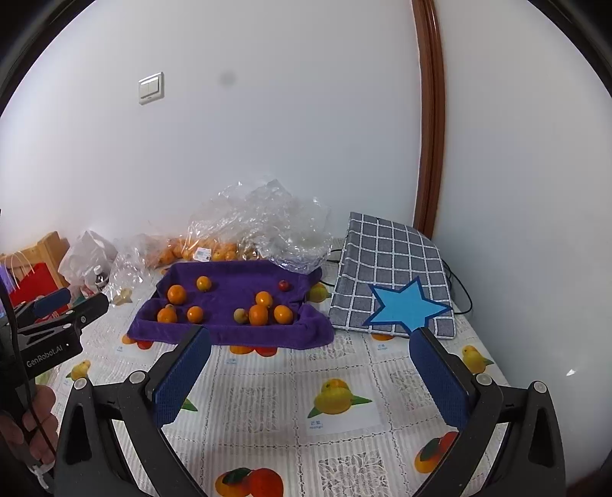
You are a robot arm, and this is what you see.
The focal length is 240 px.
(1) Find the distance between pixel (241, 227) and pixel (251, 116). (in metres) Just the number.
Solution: 0.308
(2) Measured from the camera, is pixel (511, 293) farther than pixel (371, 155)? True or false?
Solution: False.
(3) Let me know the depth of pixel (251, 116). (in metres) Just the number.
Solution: 0.526
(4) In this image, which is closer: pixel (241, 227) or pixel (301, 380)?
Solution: pixel (301, 380)
